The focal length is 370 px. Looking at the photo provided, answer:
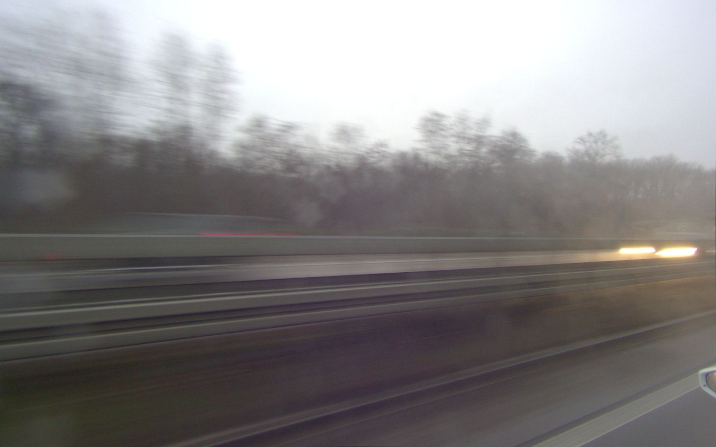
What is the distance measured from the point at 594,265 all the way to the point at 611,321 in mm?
2204

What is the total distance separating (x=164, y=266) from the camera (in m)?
3.08

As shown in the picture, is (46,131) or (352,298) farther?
(46,131)

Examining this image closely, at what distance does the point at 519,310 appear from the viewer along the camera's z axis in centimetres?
526

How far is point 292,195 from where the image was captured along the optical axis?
34392mm

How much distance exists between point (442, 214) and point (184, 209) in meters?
29.9

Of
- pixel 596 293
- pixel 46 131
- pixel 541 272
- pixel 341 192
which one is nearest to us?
pixel 541 272

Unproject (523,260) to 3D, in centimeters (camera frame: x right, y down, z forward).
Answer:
(245, 49, 551)

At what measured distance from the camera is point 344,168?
1666 inches

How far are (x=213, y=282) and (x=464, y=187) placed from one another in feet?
157

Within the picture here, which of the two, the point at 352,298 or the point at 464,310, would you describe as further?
the point at 464,310

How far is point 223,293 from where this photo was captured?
11.8ft

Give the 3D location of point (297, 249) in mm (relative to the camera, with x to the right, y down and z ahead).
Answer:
(-639, 226, 3707)

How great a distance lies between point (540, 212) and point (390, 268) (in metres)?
2.77

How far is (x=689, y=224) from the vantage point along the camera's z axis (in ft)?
52.6

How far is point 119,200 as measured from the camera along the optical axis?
2.95 metres

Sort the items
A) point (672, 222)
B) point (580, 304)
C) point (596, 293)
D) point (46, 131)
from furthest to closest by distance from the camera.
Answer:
point (46, 131)
point (672, 222)
point (596, 293)
point (580, 304)

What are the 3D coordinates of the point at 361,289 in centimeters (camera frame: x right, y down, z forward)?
(0, 65, 389)

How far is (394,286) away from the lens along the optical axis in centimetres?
413

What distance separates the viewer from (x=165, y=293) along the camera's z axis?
11.2 ft

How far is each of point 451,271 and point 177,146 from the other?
30.6 m

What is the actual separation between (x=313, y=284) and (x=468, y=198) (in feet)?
155

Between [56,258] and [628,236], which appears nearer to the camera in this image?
[56,258]
